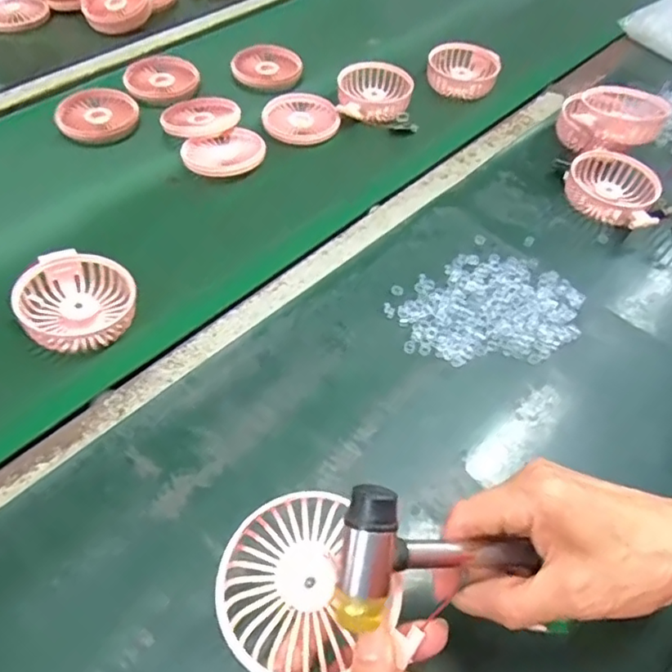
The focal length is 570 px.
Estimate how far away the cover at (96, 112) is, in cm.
64.9
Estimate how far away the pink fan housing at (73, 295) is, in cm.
48.0
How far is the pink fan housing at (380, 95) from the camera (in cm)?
69.5
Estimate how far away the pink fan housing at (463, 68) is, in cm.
74.0
